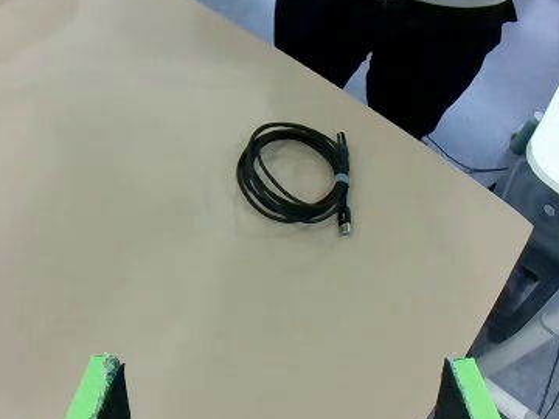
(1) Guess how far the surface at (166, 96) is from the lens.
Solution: 69.3 centimetres
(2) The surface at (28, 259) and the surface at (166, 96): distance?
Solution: 27.0 centimetres
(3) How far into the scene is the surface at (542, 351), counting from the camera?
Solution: 156.6 centimetres
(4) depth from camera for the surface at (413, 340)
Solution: 57.3 centimetres
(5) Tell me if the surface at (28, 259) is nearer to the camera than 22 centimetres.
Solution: Nope
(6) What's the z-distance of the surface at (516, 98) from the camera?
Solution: 212.2 centimetres
